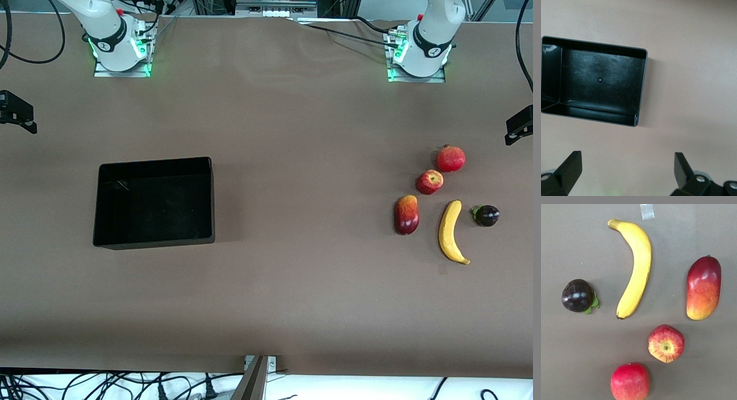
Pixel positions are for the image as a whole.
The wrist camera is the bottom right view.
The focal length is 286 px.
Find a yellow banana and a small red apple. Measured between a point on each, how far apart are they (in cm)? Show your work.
Yellow banana: pixel (635, 266), depth ≈ 53.4 cm
Small red apple: pixel (666, 344), depth ≈ 52.3 cm
Difference in the image plane ≈ 15.5 cm
Depth difference = 53.4 - 52.3 = 1.1 cm
Distance = sqrt(difference in the image plane^2 + depth difference^2) = sqrt(15.5^2 + 1.1^2) = 15.5 cm
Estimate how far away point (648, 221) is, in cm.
55.1
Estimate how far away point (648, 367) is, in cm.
59.4
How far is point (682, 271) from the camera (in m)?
0.56
